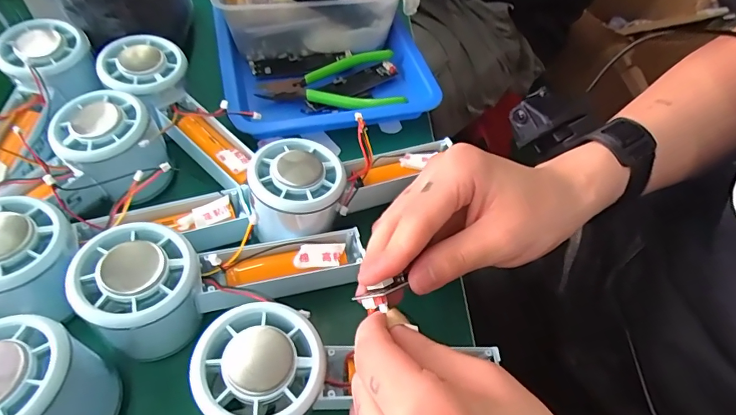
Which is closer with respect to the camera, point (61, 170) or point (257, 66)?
point (61, 170)

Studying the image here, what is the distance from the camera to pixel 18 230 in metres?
0.23

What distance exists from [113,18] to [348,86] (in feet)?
0.62

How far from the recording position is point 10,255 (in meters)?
0.22

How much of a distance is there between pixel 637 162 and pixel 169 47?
33.1cm

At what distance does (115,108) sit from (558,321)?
364mm

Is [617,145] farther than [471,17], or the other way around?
[471,17]

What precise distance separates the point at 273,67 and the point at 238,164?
0.14 meters

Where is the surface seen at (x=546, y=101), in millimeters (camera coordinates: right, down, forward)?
(419, -249, 1034)

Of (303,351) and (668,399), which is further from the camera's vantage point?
(668,399)

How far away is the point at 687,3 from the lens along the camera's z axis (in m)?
1.48

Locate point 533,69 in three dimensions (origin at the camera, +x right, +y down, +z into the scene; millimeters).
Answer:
(297, -248, 786)

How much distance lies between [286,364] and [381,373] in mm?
50

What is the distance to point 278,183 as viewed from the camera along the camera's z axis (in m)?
0.25

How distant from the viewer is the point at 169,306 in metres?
0.21

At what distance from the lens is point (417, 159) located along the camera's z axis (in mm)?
314

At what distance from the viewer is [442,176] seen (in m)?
0.23

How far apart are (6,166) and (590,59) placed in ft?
3.70

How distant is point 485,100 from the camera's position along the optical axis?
0.78 meters

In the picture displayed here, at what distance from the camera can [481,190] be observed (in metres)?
0.23

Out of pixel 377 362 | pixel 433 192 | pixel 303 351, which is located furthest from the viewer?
pixel 433 192

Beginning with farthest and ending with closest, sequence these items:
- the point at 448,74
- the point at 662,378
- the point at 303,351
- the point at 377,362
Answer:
the point at 448,74 > the point at 662,378 > the point at 303,351 > the point at 377,362

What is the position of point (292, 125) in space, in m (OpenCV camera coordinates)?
(-0.058, -0.062, 0.334)
